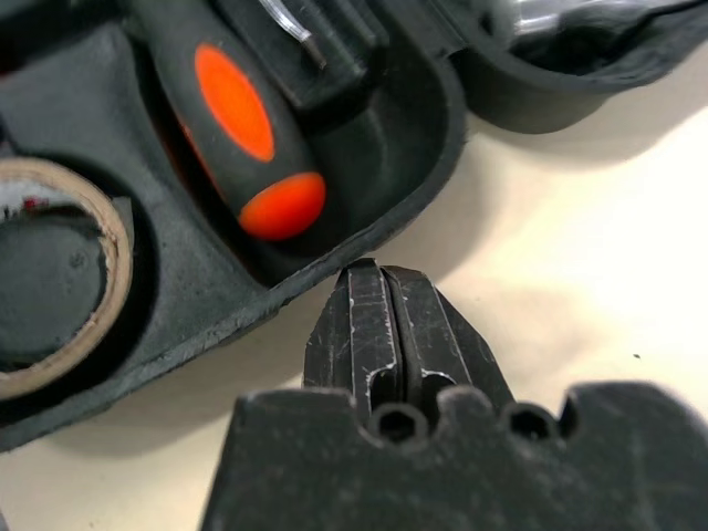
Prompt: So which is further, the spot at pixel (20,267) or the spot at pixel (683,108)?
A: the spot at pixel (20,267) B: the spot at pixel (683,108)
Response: B

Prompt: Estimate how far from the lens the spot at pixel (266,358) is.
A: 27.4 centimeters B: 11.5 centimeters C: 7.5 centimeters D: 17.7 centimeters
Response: B

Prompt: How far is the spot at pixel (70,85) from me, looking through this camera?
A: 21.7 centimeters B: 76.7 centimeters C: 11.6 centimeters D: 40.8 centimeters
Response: C

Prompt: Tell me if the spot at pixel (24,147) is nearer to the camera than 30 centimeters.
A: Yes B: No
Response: A

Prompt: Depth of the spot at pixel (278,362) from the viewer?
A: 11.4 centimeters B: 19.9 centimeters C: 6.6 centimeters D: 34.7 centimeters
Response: A

